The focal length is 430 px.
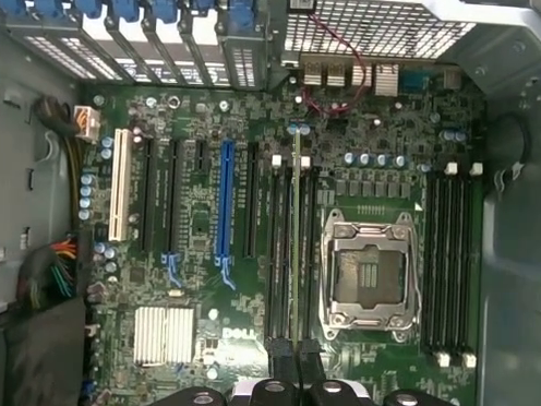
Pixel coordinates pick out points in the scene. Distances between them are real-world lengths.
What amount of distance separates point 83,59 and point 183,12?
0.094 metres

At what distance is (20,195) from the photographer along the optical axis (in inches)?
10.71

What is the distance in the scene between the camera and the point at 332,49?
0.299m

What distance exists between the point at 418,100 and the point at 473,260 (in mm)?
136

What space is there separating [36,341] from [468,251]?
31.1cm

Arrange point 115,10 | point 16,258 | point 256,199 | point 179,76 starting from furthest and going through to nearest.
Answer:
point 256,199
point 179,76
point 16,258
point 115,10

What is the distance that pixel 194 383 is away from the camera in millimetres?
339

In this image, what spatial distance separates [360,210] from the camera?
1.123ft

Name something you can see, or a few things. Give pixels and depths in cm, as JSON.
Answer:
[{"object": "motherboard", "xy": [384, 143], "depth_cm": 34.2}, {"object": "CPU socket", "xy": [368, 276], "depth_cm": 34.0}]

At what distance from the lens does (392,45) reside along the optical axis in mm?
284

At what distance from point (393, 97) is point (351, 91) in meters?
0.035

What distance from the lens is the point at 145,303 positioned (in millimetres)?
340

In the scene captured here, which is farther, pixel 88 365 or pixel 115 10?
pixel 88 365

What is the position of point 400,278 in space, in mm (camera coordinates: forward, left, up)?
(341, -103, -60)

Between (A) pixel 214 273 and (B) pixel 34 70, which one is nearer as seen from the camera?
(B) pixel 34 70

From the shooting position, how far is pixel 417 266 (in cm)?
34.2

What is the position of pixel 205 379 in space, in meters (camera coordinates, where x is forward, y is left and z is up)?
(0.339, 0.051, -0.138)

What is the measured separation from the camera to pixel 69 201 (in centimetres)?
33.8
